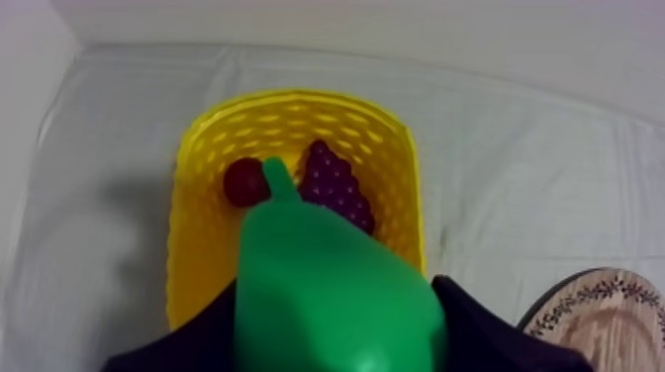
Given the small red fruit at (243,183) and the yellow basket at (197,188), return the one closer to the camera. yellow basket
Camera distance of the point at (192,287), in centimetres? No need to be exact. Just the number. 28
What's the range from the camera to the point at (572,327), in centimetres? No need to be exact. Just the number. 36
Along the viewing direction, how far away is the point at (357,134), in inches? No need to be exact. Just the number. 14
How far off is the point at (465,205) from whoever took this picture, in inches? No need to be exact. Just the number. 16
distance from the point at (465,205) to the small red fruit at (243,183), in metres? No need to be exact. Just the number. 0.24
